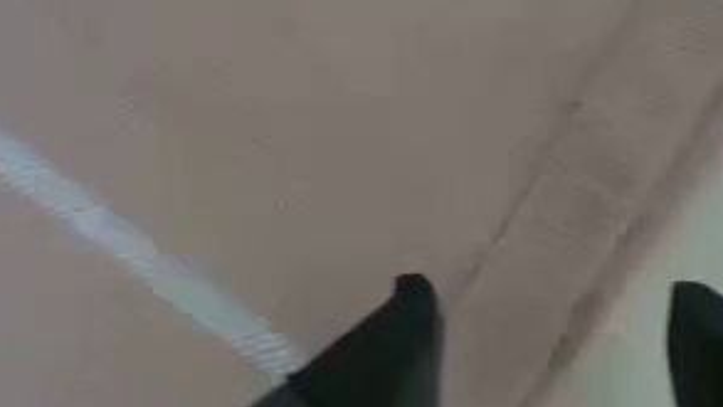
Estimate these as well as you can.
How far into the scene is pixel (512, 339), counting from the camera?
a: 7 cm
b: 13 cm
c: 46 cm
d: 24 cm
b
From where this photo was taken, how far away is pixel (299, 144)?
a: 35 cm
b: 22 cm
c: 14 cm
c
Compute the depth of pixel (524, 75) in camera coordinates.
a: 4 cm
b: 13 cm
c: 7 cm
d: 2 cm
b
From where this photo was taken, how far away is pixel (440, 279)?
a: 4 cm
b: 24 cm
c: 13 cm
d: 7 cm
c
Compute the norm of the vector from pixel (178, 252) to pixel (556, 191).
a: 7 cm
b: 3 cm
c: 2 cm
a
